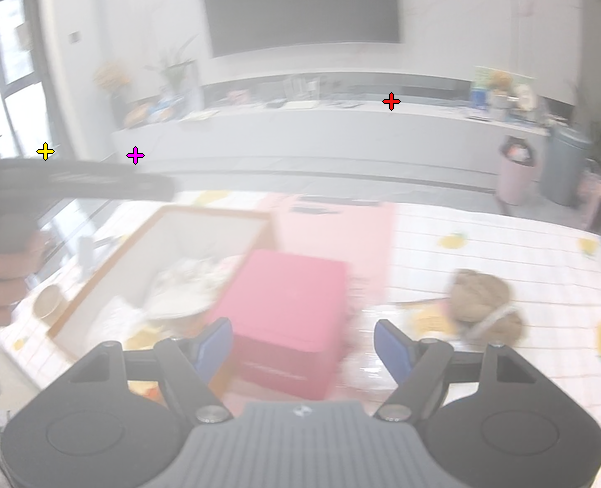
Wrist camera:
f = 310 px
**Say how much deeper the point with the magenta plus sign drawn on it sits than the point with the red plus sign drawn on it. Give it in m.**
0.529 m

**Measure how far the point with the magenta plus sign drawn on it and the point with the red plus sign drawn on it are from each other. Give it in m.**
1.952 m

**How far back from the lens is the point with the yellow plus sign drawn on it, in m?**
2.113 m

